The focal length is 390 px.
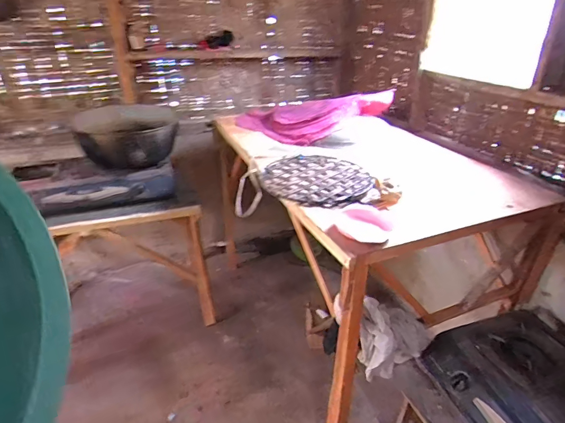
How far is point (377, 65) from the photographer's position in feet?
6.527

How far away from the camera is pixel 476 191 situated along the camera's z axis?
124.2 cm

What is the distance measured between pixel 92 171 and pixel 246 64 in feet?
3.713

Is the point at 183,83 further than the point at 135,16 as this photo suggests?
Yes

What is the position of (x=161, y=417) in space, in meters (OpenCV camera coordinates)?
(-0.481, 0.822, 1.535)

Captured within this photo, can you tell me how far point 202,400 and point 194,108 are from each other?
149.3 cm

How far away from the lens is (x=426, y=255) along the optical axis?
170.5cm

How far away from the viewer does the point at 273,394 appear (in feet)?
5.252

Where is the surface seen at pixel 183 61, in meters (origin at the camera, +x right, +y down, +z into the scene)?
(-0.522, -0.794, 2.042)

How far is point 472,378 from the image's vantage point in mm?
1001

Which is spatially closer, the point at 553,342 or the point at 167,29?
the point at 553,342

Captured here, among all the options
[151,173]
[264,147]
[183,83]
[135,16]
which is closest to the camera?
[264,147]

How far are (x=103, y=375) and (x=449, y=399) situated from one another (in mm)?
1360

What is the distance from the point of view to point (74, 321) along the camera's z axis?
1.822 meters

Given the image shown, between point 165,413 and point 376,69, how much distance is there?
1882 mm

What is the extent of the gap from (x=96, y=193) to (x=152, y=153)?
0.285 metres

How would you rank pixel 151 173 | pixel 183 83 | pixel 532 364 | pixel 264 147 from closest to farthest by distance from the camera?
pixel 532 364 < pixel 264 147 < pixel 151 173 < pixel 183 83

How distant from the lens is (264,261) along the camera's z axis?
2.142 meters

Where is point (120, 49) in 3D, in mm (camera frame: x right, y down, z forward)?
(-782, -782, 1868)

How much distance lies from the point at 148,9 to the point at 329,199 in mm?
1430

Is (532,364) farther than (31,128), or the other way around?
(31,128)

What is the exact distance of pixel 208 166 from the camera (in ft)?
7.131

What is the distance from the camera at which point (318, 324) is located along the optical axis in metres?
1.724
